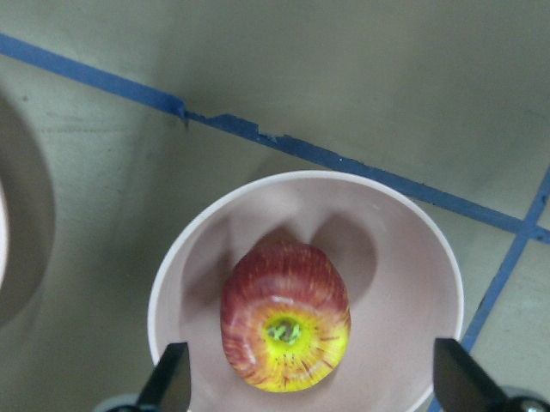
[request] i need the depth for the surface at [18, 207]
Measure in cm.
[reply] 23.1 cm.
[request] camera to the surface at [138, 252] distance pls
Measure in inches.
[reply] 9.6 in.
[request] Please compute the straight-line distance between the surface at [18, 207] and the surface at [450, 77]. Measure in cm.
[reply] 26.5 cm.
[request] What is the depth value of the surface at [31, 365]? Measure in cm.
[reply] 25.6 cm.
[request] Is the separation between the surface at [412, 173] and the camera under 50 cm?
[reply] Yes.
